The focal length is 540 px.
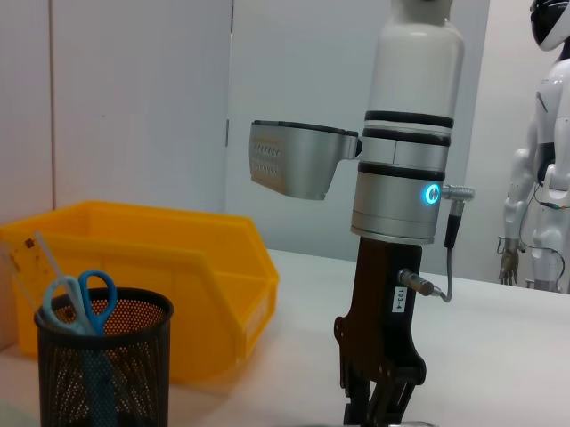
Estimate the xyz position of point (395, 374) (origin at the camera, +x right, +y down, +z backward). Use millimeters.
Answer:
(68, 92, -316)

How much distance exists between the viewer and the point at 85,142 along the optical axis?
571mm

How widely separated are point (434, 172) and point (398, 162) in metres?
0.022

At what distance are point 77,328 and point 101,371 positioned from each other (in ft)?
0.152

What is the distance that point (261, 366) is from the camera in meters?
0.493

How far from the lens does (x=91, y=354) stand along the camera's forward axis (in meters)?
0.306

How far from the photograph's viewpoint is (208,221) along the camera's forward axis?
54.8cm

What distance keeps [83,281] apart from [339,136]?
19.0 cm

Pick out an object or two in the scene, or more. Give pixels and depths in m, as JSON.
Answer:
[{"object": "bin", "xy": [197, 268], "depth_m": 0.419}, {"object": "pen holder", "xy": [102, 368], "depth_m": 0.310}]

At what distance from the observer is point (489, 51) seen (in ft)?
7.808

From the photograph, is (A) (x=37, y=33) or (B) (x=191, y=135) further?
(B) (x=191, y=135)

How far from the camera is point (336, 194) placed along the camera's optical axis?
902mm

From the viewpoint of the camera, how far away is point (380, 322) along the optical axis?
32.8cm

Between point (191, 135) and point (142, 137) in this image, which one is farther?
point (191, 135)

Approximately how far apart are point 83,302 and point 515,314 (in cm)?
51.5

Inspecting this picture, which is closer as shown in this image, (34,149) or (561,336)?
(34,149)

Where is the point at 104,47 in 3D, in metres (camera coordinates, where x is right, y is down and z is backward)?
(-0.186, -0.180, -0.584)

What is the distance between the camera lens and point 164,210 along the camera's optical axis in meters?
0.561
